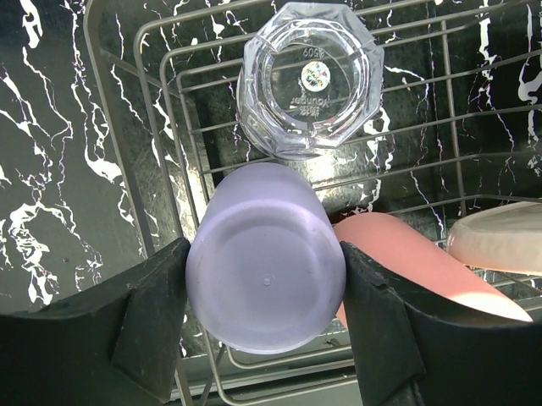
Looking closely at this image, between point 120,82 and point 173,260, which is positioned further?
point 120,82

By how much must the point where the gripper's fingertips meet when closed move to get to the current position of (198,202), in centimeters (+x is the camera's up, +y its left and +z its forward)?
(2.2, 5.8, 12.0)

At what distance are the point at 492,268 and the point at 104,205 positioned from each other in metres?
0.267

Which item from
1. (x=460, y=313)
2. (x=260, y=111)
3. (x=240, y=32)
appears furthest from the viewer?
(x=240, y=32)

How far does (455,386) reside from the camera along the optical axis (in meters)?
0.061

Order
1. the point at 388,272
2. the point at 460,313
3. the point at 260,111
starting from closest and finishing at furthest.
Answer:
1. the point at 460,313
2. the point at 388,272
3. the point at 260,111

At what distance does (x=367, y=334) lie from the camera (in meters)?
0.105

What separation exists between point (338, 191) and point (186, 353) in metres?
0.193

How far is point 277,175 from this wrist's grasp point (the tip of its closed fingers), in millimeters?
34

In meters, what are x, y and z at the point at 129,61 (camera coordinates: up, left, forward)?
(0.111, 0.110, 0.251)

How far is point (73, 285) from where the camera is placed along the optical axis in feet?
0.911

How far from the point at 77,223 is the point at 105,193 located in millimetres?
36

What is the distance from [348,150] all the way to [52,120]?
23.5 cm

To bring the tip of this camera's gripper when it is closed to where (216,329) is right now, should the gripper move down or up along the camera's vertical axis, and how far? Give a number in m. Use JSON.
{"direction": "down", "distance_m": 0.026}

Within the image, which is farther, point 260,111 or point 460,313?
point 260,111

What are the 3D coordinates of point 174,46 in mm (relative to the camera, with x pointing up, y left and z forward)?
(122, 74, 250)

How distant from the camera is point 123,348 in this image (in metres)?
0.073

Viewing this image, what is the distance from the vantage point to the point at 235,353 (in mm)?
291

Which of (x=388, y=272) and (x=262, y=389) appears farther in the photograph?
(x=262, y=389)

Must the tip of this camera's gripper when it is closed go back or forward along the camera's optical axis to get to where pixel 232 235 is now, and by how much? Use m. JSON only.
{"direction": "back", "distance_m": 0.034}

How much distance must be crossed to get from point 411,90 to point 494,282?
7.10 inches

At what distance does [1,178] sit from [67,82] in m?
0.095

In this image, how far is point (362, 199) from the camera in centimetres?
27.1

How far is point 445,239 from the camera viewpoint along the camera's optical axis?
27.6cm

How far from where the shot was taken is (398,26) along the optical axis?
0.250m

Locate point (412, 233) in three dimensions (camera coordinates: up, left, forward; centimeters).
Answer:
(-1.7, -8.6, 20.1)

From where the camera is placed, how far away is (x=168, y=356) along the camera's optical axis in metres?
0.106
